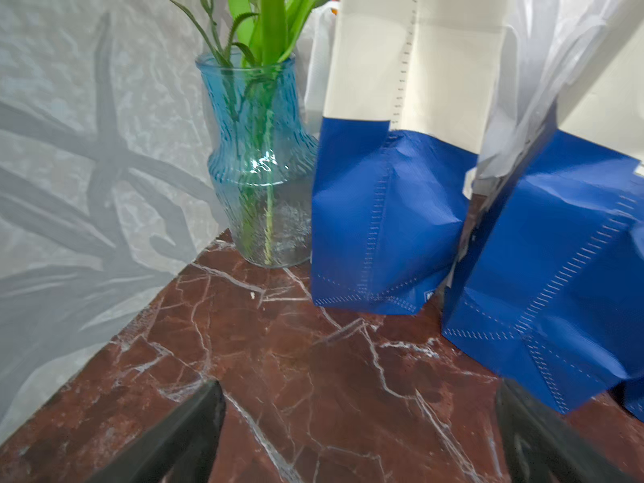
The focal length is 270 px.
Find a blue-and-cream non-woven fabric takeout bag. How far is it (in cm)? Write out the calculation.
Pixel: (415, 56)
Opposite edges: (320, 138), (476, 162)
Size in the image = √((476 - 320)² + (162 - 138)²) = 158 px
Real size ≈ 9.1 cm
Depth = focal length × real size / size in the image = 270 × 9.1 / 158 = 15.6 cm
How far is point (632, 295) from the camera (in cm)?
14.9
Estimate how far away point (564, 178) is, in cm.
14.5
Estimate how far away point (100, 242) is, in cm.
27.7
